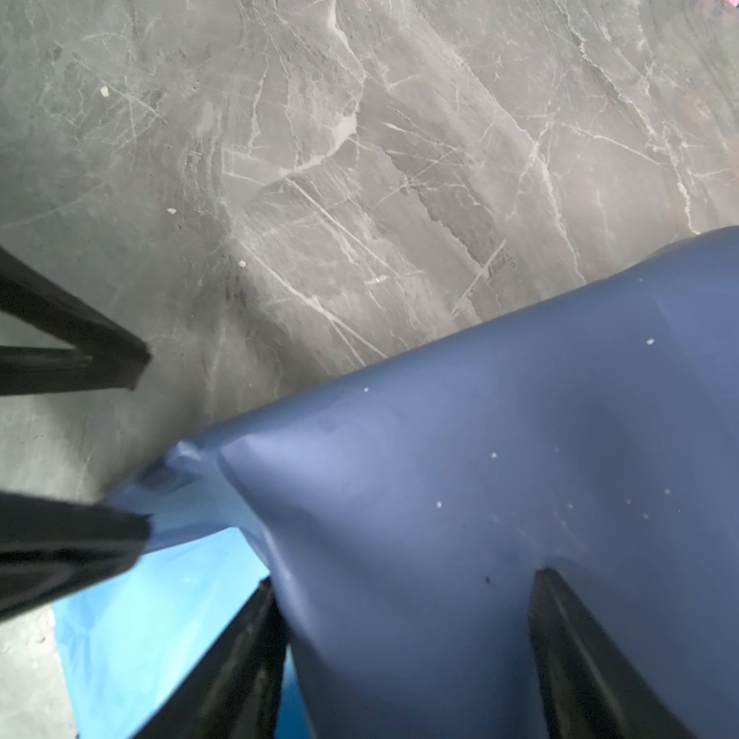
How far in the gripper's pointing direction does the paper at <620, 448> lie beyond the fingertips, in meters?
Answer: 0.023 m
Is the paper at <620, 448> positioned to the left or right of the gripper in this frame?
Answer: Right
